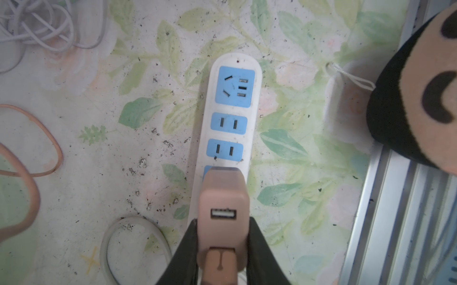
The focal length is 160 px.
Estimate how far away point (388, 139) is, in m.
0.139
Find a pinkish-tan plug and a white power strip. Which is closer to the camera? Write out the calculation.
Pinkish-tan plug: pixel (224, 197), depth ≈ 7.6 cm
White power strip: pixel (232, 103), depth ≈ 15.1 cm
Comparison: 7.6 < 15.1
Closer to the camera: pinkish-tan plug
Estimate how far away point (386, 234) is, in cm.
16.9
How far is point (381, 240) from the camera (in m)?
0.170
